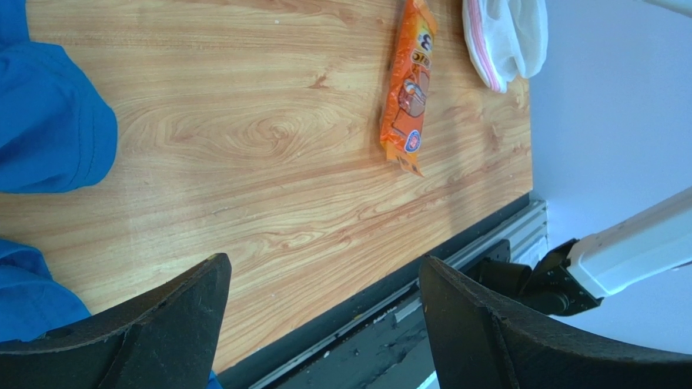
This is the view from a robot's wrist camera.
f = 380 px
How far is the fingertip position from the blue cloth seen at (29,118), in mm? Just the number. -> 150
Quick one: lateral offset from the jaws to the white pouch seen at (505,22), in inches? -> right: 8
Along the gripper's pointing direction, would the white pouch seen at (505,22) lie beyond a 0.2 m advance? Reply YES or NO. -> YES
